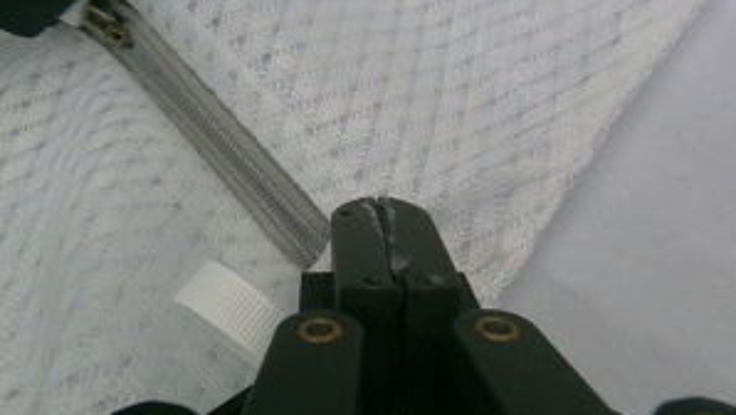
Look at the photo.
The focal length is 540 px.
Depth to the zipper tape at <221, 137>, please. Give it in mm. Number only. 114
Estimate the camera's range to the spot at pixel <151, 245>. Give it in mm. Number only. 100
Who is nearer to the camera, the spot at pixel <248, 3> or the spot at pixel <349, 169>? spot at pixel <349, 169>
How far does the camera sit from the spot at pixel <593, 60> in mm? Number only. 129
depth of the spot at pixel <213, 104>
Give it in mm. Number only. 119
Is the spot at pixel <280, 211> farther from the camera than the spot at pixel <307, 114>, or is it the other way around? spot at pixel <307, 114>
